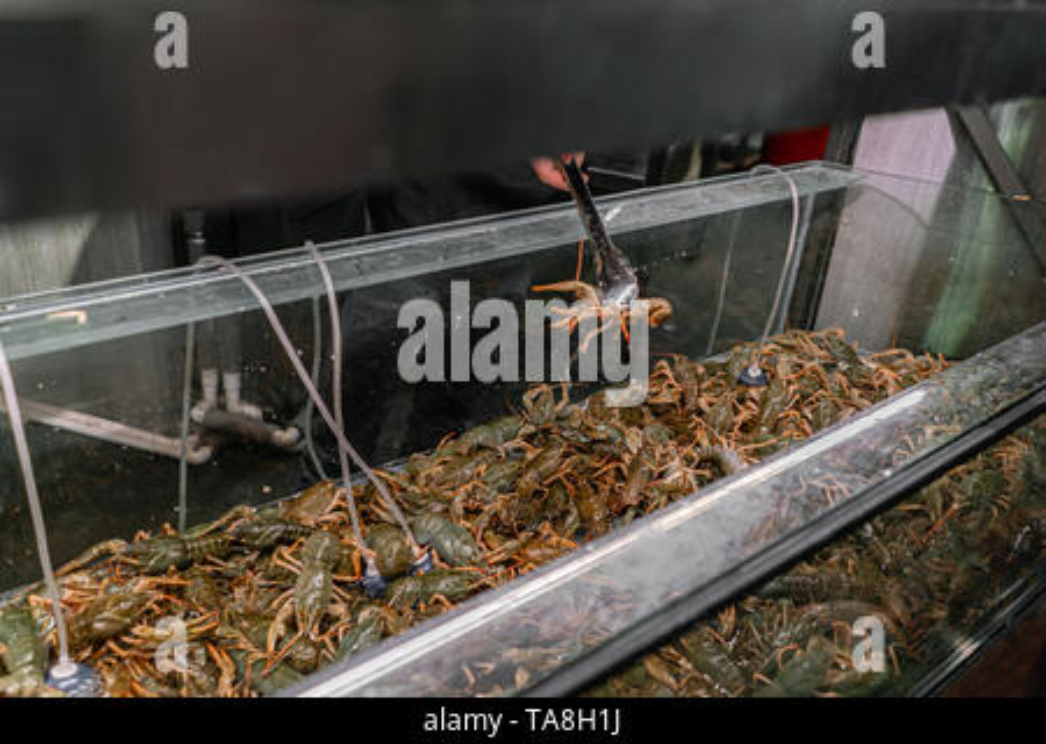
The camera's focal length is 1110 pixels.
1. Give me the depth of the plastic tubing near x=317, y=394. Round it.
approximately 115 centimetres
